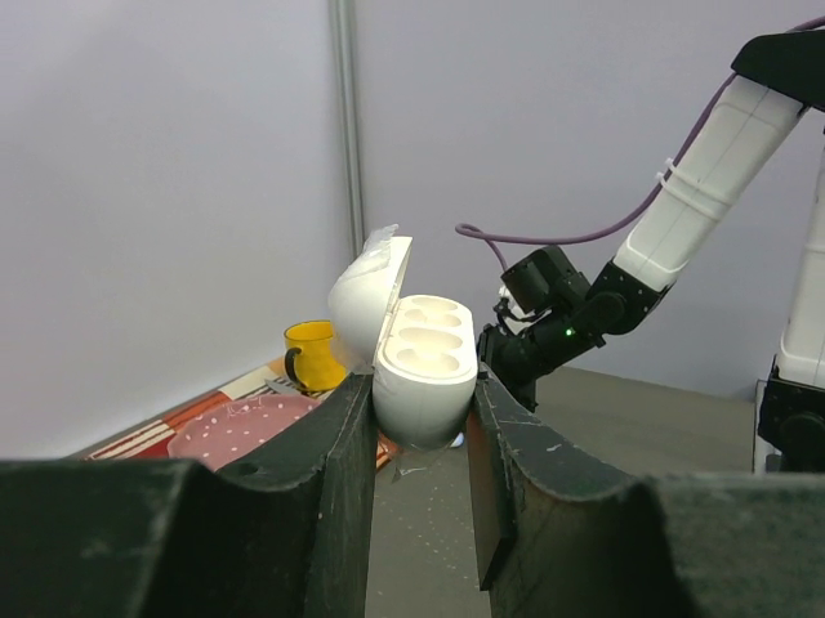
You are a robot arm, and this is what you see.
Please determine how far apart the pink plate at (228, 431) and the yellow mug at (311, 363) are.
14.9 centimeters

